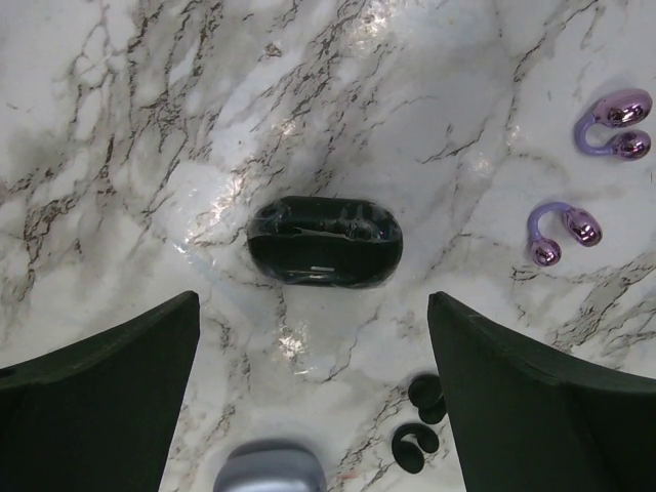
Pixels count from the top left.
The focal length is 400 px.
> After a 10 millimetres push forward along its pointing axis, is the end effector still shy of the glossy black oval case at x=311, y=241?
Yes
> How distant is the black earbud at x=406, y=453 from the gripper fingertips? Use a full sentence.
The gap between the jaw tips and the black earbud at x=406, y=453 is about 127 millimetres.
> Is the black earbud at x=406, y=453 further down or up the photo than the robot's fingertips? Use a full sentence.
In the photo, the black earbud at x=406, y=453 appears further down.
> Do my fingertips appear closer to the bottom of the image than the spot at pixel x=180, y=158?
Yes.
